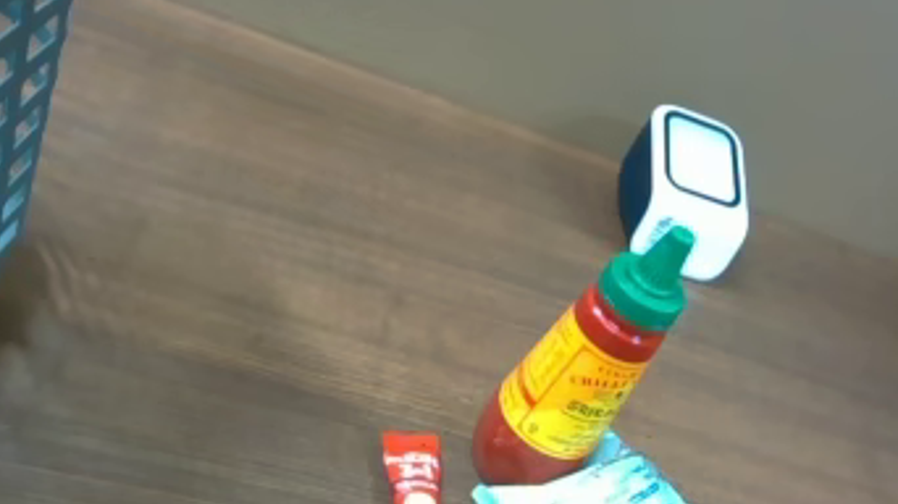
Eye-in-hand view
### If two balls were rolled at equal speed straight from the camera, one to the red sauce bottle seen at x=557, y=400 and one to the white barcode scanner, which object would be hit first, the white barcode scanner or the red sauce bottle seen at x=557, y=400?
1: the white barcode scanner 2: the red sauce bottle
2: the red sauce bottle

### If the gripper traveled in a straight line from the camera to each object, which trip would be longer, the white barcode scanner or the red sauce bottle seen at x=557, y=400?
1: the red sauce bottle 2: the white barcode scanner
2: the white barcode scanner

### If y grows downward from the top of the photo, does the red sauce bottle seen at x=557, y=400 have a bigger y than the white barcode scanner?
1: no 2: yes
2: yes

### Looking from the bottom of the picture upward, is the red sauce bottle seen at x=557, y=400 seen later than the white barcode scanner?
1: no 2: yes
1: no

